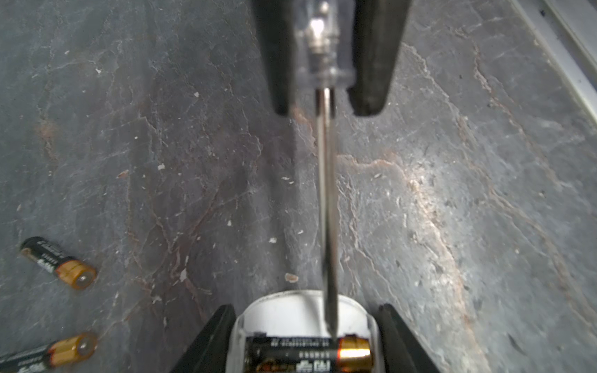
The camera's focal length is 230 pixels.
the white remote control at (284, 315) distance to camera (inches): 3.5
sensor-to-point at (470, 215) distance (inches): 4.2
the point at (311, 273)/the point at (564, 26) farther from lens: point at (564, 26)
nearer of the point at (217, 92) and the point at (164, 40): point at (217, 92)
